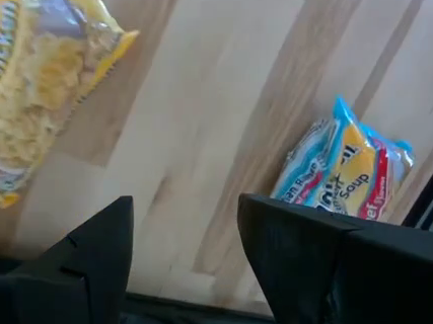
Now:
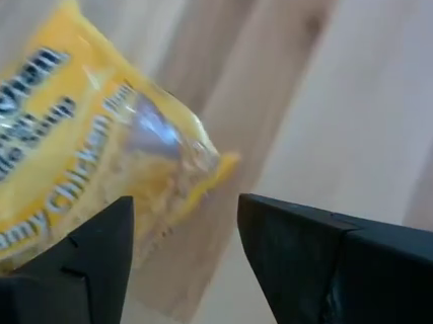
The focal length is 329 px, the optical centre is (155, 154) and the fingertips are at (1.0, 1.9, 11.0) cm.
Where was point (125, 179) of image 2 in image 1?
[39, 59]
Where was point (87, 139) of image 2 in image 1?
out of view
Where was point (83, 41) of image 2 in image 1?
out of view
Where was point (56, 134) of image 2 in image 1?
out of view
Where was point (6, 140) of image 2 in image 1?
out of view
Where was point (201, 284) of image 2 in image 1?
[114, 137]
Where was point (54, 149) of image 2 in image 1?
out of view
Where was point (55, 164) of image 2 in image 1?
out of view
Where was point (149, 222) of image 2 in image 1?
[65, 93]
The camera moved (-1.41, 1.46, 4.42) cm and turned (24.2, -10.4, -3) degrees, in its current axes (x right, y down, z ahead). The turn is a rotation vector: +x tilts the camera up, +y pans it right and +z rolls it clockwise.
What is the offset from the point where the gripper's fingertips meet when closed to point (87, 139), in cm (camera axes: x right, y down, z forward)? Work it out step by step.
Match in image 1: out of view, so can't triangulate
Depth by eye ≈ 13.9 cm
Right of the camera = (x - centre x) · depth / focal length = (87 - 155) · 13.9 / 329 = -2.9 cm
Down from the camera = (y - centre y) · depth / focal length = (139 - 154) · 13.9 / 329 = -0.6 cm
From the fingertips = (right, down, depth) - fingertips = (-2.9, -0.6, 13.9) - (1.0, 1.9, 11.0) = (-3.9, -2.5, 2.9) cm
Between the fingers? no
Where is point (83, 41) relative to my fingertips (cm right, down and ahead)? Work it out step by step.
Match in image 1: out of view, so can't triangulate
Depth by eye ≈ 14.5 cm
Right of the camera = (x - centre x) · depth / focal length = (83 - 155) · 14.5 / 329 = -3.2 cm
Down from the camera = (y - centre y) · depth / focal length = (41 - 154) · 14.5 / 329 = -5.0 cm
From the fingertips = (right, down, depth) - fingertips = (-3.2, -5.0, 14.5) - (1.0, 1.9, 11.0) = (-4.2, -6.9, 3.5) cm
Between the fingers? no
